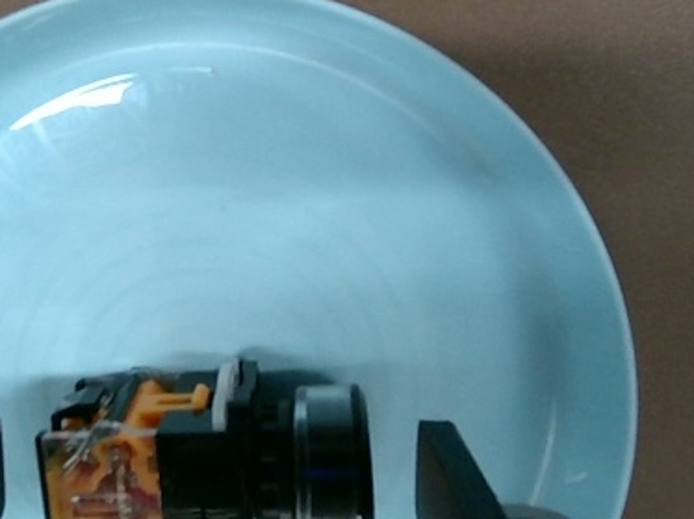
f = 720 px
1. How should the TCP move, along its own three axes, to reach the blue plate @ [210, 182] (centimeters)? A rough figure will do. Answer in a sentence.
The gripper-frame move from the fingertips to the blue plate @ [210, 182] is 0 cm right, 6 cm up and 0 cm back.
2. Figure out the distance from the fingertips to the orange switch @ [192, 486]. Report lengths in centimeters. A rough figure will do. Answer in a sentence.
Measured at the fingertips, my distance to the orange switch @ [192, 486] is 2 cm.
